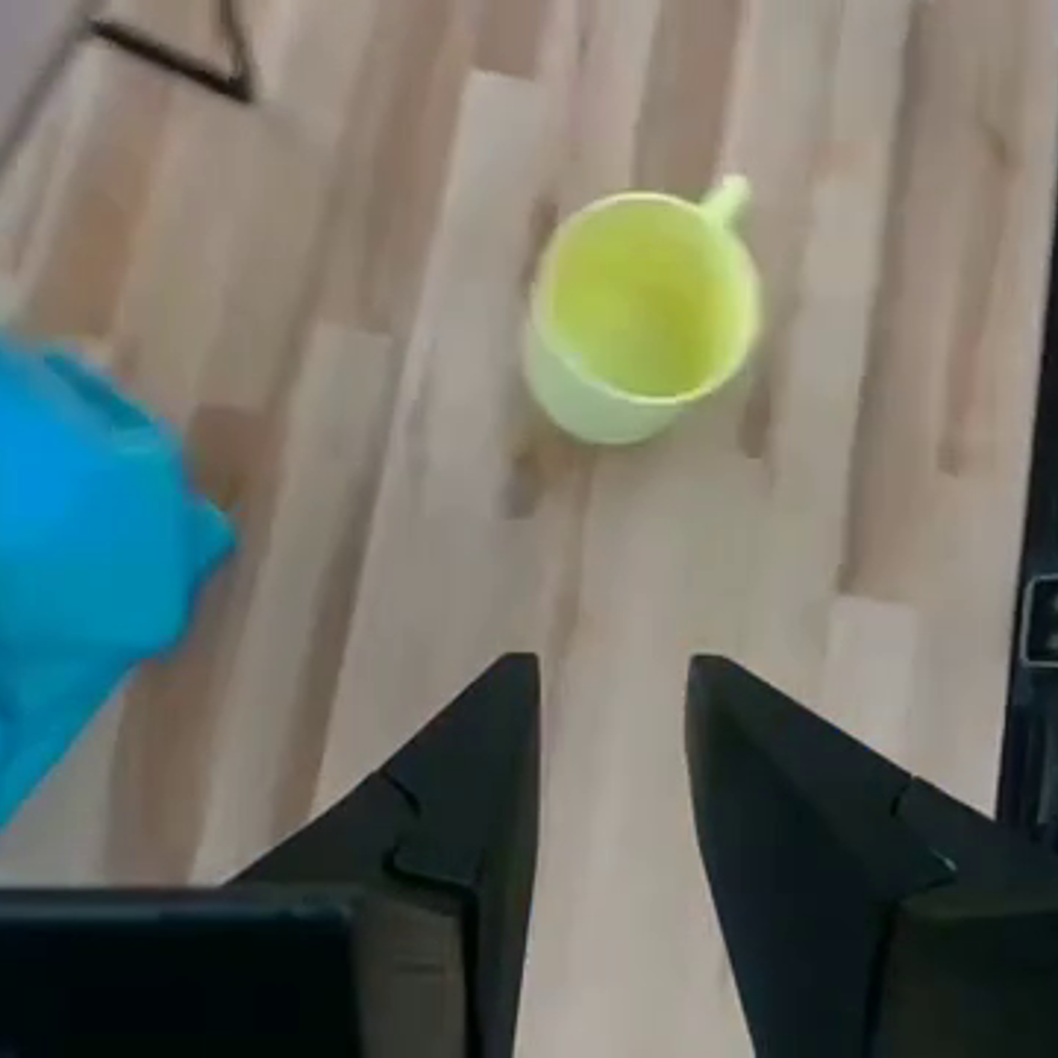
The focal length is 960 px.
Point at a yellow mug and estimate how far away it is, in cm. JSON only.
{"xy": [642, 307], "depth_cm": 45.0}
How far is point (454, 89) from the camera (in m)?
0.48
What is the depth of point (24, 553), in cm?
38.8
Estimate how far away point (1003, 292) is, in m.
0.51
